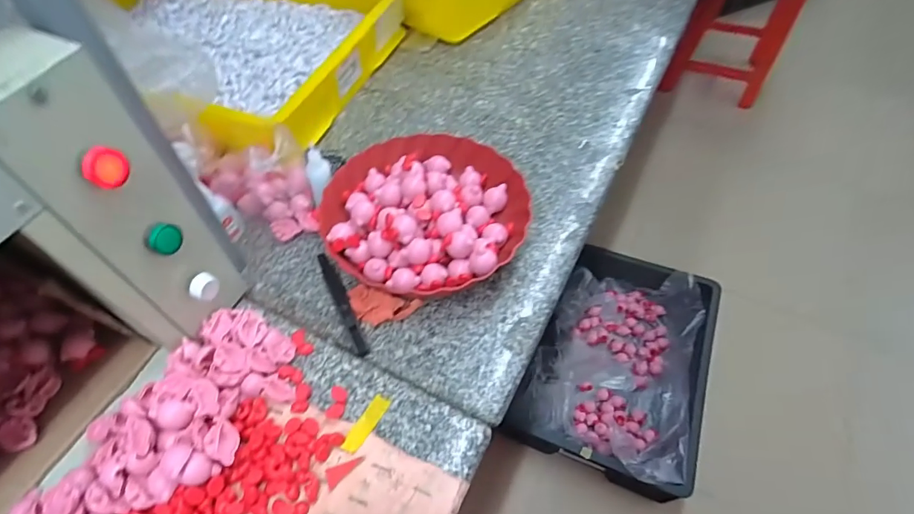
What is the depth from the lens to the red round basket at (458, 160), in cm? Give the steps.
Edge pixels: (317, 215), (532, 215)
Physical size across the line of sight ≈ 25.9 cm
Size in the image = 532 - 317 = 215 px
Focal length ≈ 430 px
Depth = focal length × physical size / size in the image = 430 × 25.9 / 215 = 51.8 cm
